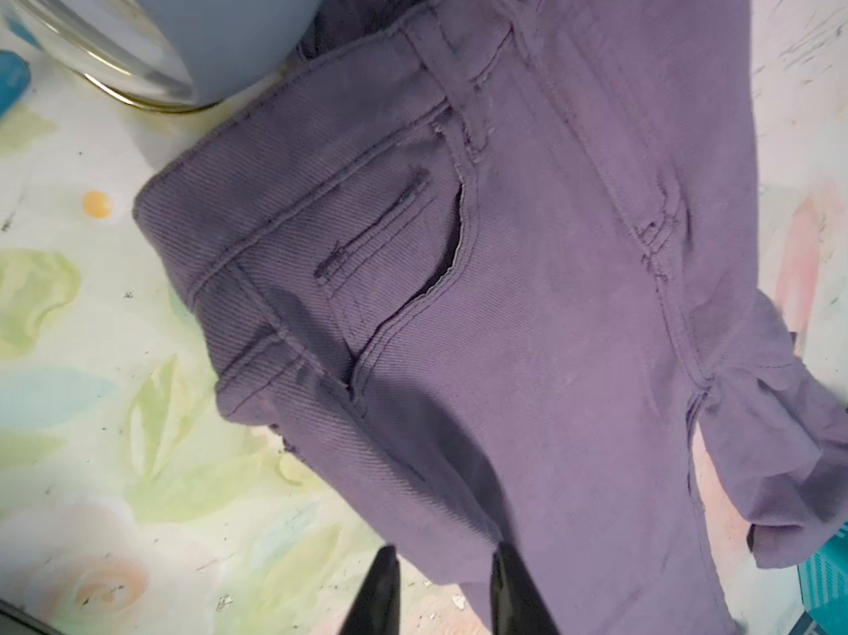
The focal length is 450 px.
tcp to the trousers seen at [454, 243] along the approach axis, how far
Give it in cm.
Answer:
Ignoring sideways offset, the trousers seen at [454, 243] are ahead of the fingertips along the approach axis by 12.2 centimetres.
How much should the claw move across and up or down to aim at the trousers seen at [454, 243] (cm)?
Answer:
The end effector points straight at the trousers seen at [454, 243] after shifting 0.5 centimetres to the right and 1.9 centimetres up.
